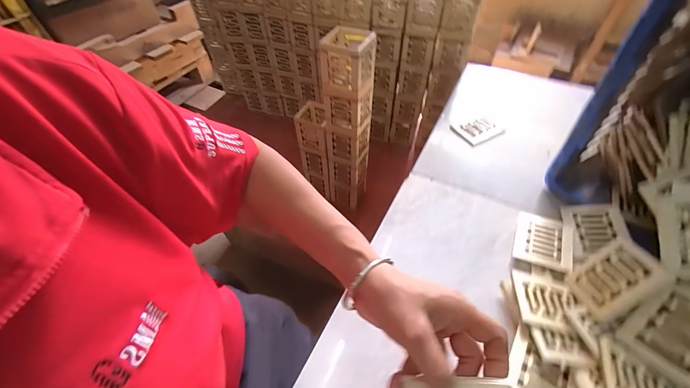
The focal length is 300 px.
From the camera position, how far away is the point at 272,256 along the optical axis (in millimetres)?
1124

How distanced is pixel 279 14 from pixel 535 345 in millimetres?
814

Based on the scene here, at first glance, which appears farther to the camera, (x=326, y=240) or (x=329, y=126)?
(x=329, y=126)

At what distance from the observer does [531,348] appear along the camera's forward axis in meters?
0.316

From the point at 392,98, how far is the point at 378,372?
66.6cm

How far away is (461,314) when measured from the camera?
0.765 feet

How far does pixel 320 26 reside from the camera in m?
0.718

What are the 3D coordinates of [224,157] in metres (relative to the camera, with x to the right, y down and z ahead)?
(-0.113, -0.034, 0.284)

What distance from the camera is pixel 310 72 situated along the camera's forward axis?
32.47 inches

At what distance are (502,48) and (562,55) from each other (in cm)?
27.9

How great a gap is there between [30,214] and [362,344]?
30.9cm

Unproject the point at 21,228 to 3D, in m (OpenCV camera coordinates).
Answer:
(-0.148, 0.016, 0.138)

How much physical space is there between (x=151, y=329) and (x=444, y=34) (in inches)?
27.84

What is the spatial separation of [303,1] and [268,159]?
1.855 ft

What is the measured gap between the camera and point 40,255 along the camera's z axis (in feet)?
0.469

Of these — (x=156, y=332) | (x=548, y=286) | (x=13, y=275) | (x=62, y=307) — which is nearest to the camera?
(x=13, y=275)

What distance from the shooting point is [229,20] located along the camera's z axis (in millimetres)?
823

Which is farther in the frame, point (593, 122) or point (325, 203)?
point (593, 122)

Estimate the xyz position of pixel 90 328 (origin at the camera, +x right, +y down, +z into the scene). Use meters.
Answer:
(-0.142, 0.075, 0.168)

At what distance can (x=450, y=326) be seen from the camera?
237 millimetres

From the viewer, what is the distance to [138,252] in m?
0.201

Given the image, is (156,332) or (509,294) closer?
(156,332)

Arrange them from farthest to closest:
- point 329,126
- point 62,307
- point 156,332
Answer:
point 329,126 → point 156,332 → point 62,307
